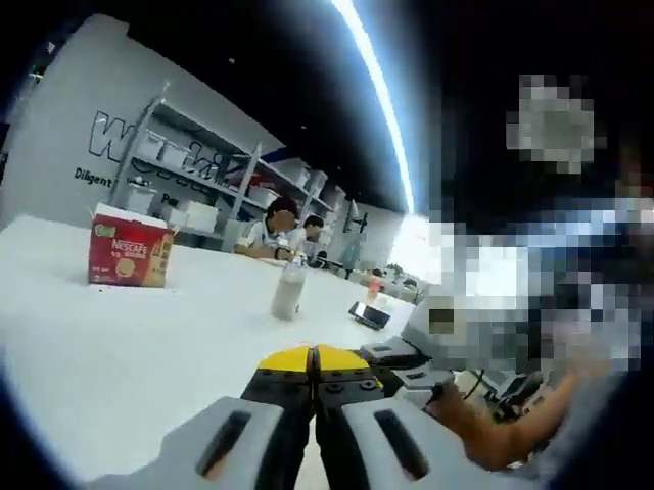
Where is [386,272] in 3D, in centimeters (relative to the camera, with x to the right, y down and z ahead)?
(115.2, 40.9, 355.3)

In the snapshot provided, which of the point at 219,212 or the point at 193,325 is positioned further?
the point at 219,212

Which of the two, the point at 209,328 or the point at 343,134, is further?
the point at 343,134

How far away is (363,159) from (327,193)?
138.3cm

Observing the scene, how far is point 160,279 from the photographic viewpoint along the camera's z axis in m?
0.481

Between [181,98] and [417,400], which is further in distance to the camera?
[181,98]

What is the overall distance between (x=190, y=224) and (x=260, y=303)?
1.958m

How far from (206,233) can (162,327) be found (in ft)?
7.351

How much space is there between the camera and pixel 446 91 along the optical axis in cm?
142.0

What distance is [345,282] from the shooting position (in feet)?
6.225

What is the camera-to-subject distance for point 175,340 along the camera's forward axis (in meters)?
0.317

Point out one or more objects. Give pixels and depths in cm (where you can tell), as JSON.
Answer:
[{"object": "red Nescafe box", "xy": [129, 257]}, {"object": "bare forearm", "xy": [500, 444]}, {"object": "white tabletop", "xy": [123, 347]}, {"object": "dark phone", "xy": [369, 314], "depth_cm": 85.1}, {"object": "pale bottle", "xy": [289, 292], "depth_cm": 64.1}]

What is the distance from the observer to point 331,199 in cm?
485.1

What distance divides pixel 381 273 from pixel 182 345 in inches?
143.50

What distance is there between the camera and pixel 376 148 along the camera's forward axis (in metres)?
3.130

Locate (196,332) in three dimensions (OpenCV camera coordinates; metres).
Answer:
(-0.261, 0.179, 0.381)

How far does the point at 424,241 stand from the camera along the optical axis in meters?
4.640

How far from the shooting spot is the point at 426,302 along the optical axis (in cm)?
18.8
